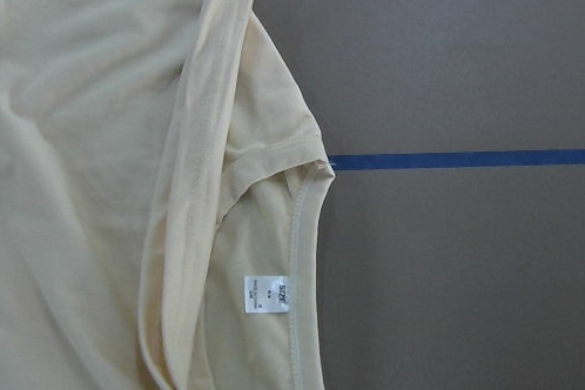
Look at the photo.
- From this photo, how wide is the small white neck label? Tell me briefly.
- About 2.4 cm, judging by the image.
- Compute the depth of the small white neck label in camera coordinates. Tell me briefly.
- Estimated at 31.3 cm.
